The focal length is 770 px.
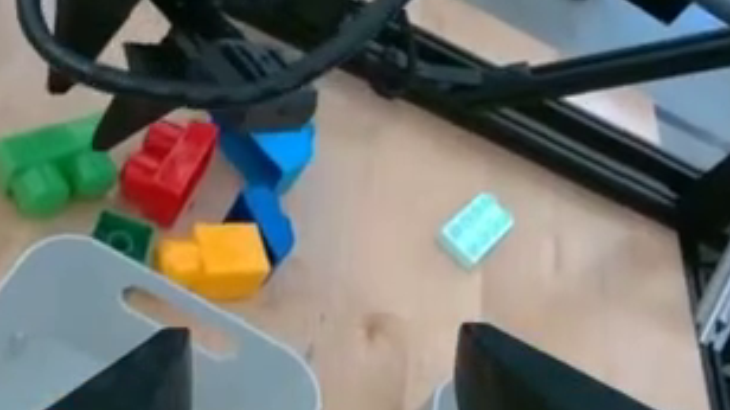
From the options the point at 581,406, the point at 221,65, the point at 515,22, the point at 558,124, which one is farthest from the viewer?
the point at 515,22

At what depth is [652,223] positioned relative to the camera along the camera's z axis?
676mm

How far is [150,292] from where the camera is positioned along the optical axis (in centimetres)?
33.3

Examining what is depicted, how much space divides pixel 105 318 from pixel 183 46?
0.132m

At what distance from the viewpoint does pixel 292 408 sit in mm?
344

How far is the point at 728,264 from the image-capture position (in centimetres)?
62.4

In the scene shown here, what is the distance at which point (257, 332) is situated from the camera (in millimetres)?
332

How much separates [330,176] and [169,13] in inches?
8.71

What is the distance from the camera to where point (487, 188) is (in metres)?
0.600

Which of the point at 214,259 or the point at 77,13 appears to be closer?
the point at 77,13

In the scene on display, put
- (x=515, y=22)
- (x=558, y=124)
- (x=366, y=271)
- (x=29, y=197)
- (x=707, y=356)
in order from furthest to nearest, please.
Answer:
(x=515, y=22) → (x=558, y=124) → (x=707, y=356) → (x=366, y=271) → (x=29, y=197)

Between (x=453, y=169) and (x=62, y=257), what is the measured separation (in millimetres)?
343

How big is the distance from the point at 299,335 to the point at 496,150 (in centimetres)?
27.1

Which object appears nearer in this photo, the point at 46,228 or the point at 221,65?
the point at 221,65

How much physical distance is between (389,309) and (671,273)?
0.281 meters

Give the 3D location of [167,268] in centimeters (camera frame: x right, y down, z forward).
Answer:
(-10.4, 3.3, 39.1)

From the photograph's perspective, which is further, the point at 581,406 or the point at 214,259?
the point at 214,259

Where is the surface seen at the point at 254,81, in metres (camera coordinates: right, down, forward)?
(-0.042, -0.046, 0.285)

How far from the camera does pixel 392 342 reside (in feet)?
1.522

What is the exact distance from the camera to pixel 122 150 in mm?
451

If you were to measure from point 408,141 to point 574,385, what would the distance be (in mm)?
507

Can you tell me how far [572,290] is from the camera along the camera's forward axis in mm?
574

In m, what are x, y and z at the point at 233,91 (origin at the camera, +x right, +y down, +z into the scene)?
(-0.049, -0.042, 0.281)
